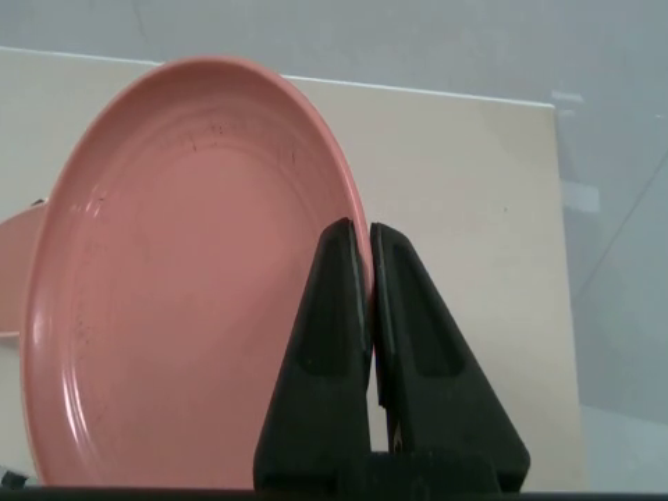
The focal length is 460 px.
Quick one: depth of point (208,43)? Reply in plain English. Seen from the camera, point (208,43) lies at a depth of 0.677 m.
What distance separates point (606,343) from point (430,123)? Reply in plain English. Measured in 3D, the distance from point (606,343) to point (430,123) is 0.659 m.
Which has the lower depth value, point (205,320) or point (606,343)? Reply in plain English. In the depth comparison of point (205,320) and point (606,343), the closer one is point (205,320).
